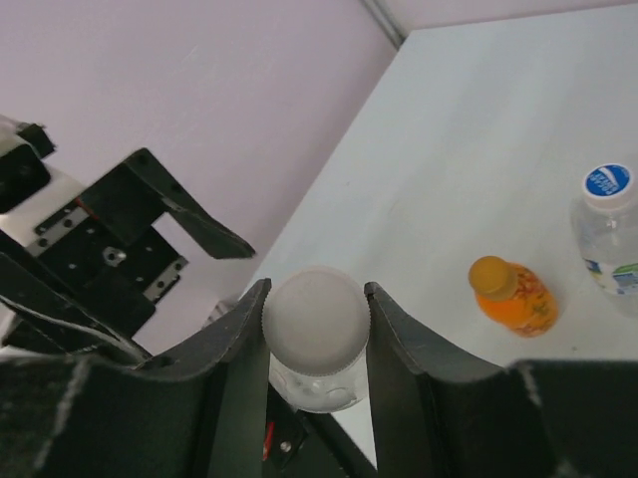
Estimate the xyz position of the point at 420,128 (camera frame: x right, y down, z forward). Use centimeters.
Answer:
(17.3, -20.1, 69.7)

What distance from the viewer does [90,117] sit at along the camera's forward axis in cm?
64.0

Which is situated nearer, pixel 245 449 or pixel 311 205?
pixel 245 449

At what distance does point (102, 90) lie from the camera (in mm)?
636

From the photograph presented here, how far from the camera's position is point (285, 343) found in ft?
0.361

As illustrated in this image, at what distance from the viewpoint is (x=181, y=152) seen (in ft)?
2.421

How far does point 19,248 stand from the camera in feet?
0.859

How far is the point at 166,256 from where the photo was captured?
32.3 cm

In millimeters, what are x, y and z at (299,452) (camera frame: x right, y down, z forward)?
(-35, 306, 560)

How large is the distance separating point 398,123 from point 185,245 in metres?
0.490

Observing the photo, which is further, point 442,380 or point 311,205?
point 311,205

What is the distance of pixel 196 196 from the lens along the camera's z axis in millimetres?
782

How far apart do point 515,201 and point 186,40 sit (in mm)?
602

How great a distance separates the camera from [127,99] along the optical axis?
660mm

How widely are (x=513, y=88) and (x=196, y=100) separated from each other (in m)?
0.544

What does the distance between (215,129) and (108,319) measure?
1.802 feet

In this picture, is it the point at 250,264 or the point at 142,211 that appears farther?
the point at 250,264

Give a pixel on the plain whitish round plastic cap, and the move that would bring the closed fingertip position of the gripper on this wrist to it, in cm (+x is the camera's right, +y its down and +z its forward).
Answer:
[316, 321], offset (-0.1, 0.6, -3.9)
